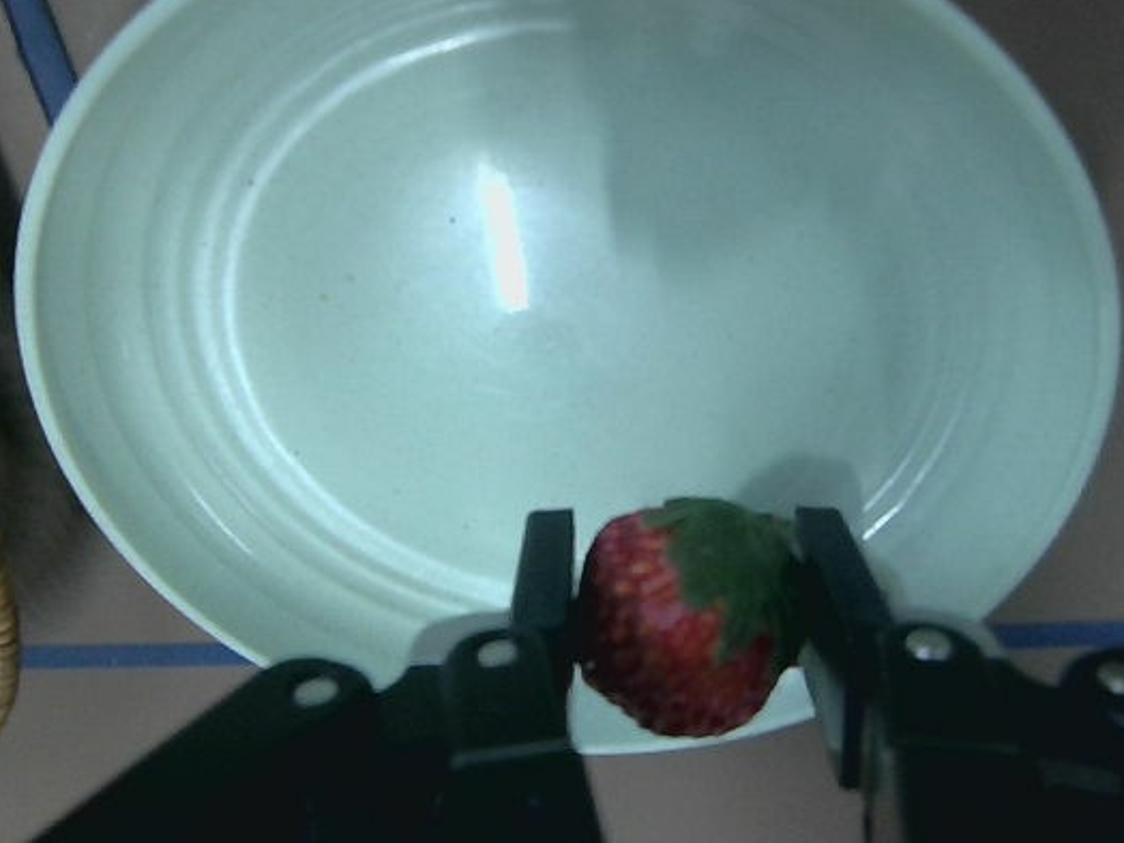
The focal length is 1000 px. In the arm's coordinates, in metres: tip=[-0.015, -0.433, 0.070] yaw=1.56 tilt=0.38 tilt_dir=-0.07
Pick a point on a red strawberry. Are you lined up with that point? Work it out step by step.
Red strawberry: at (687, 612)
Going straight down, the gripper lands at: (688, 568)
Error right in the image ≈ -0.001 m
Error up in the image ≈ 0.011 m (measured in the arm's xy plane; from this camera angle, the point appears below the landing spot)
Image right, in the arm's axes = (cos(yaw), sin(yaw)) = (cos(1.56), sin(1.56)) = (0.011, 1.000)
Image up, in the arm's axes = (-sin(yaw), cos(yaw)) = (-1.000, 0.011)
Move = error right × image right + error up × image up = -0.001 × (0.011, 1.000) + 0.011 × (-1.000, 0.011) = (-0.011, -0.001) m
Target = tip + move = (-0.015, -0.433) + (-0.011, -0.001) = (-0.026, -0.434) m
Distance to move = √((-0.011)² + (-0.001)²) = 0.011 m
Lined up (within 0.02 m)? 0.011 < 0.02, so yes
